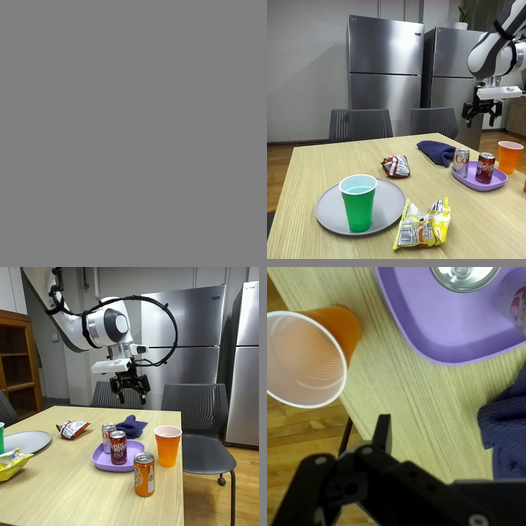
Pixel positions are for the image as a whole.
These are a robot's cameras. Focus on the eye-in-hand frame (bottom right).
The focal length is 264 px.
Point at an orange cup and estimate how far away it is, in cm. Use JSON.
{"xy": [295, 361], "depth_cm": 27.6}
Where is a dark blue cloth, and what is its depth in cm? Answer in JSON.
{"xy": [525, 421], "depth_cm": 30.9}
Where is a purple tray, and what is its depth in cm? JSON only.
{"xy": [453, 335], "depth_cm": 32.2}
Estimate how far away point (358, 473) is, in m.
0.113
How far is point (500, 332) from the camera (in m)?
0.314
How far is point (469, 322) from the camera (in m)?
0.313
